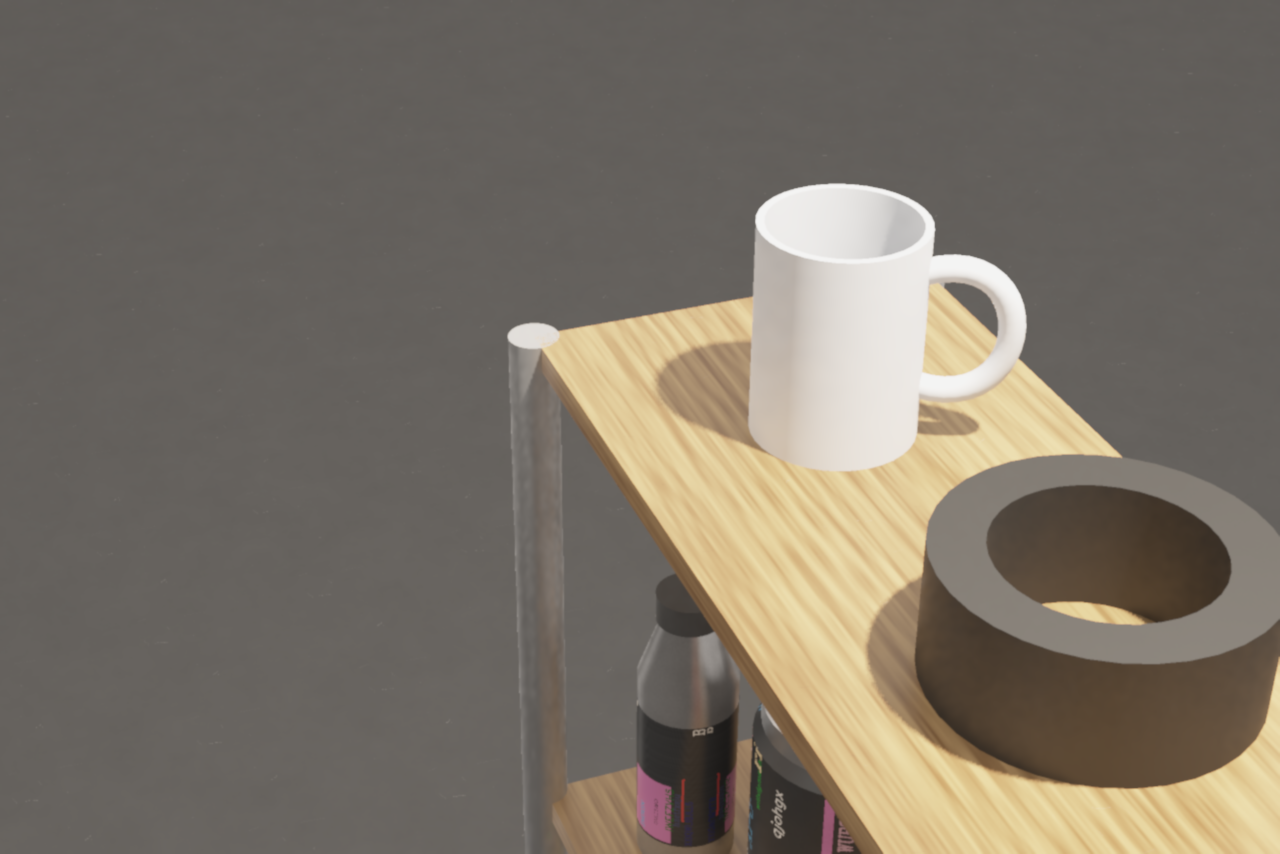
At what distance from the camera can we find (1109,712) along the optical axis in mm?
623

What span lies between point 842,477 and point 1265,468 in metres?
1.520

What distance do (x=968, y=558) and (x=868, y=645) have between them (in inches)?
2.27

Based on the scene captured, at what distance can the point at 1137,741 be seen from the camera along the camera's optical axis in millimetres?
628

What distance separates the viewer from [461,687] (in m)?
1.877

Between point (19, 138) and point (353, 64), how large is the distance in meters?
0.507

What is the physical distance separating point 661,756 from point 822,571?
22.3cm

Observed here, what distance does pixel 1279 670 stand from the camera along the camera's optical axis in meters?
0.687

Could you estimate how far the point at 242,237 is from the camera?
103.68 inches

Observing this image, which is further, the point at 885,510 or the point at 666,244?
the point at 666,244

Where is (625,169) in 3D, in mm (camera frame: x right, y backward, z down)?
(-19, -2810, -345)

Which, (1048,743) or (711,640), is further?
(711,640)

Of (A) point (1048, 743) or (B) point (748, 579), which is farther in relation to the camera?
(B) point (748, 579)

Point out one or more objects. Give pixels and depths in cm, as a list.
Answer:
- mug (856, 326): 75.5 cm
- bottle (685, 732): 91.6 cm

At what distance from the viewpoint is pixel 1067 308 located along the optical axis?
8.152 feet

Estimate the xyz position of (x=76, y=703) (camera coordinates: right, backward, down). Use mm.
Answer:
(-498, -1856, 244)

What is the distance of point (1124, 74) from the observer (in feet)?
10.172

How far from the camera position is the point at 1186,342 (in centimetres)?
241.7
